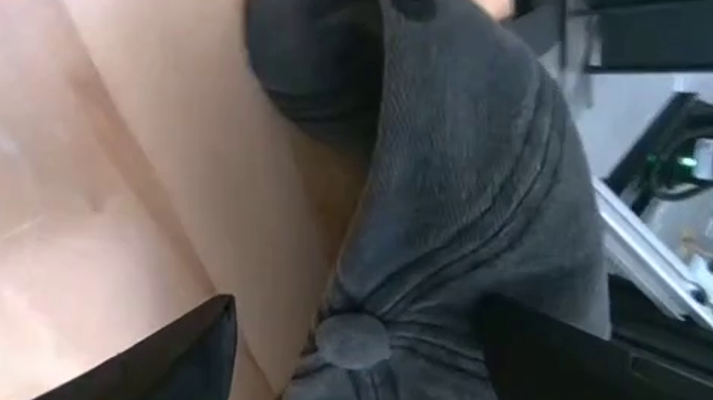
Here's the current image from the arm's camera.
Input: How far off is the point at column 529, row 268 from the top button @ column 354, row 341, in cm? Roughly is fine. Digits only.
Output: 4
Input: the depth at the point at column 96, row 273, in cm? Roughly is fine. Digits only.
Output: 13
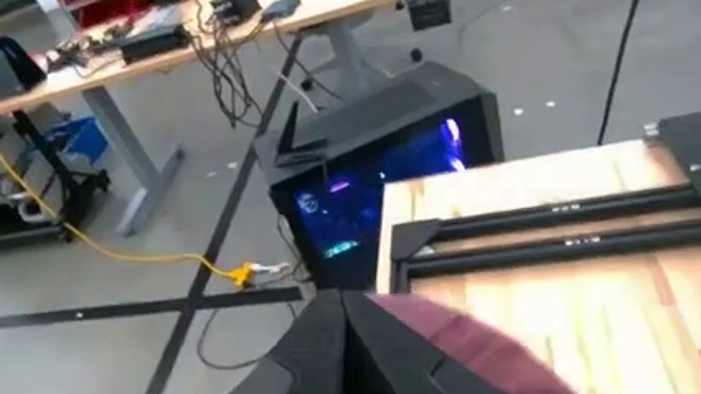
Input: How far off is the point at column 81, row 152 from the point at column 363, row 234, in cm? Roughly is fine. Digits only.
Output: 228
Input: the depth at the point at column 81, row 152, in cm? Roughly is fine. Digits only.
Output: 297
